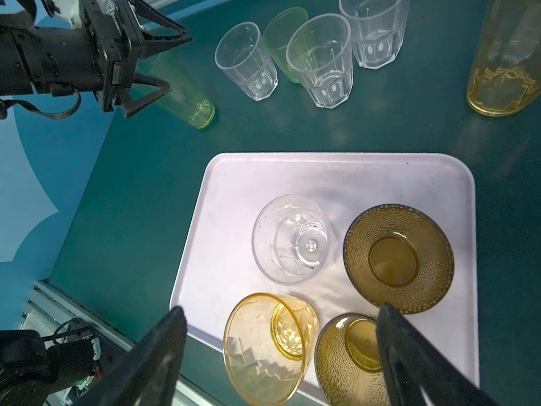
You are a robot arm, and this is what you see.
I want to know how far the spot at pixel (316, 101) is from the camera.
I'd say 34.4 cm.
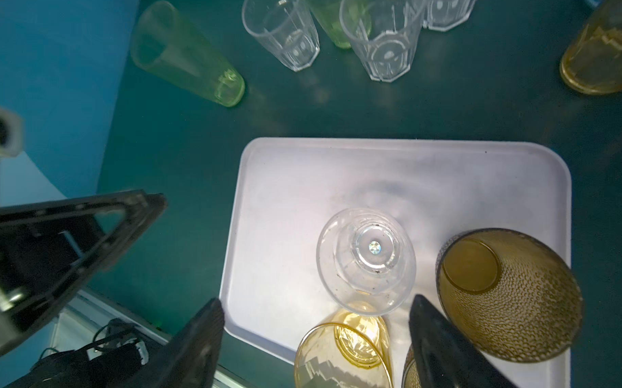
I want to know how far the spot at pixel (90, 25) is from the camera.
I'd say 48.0 cm.
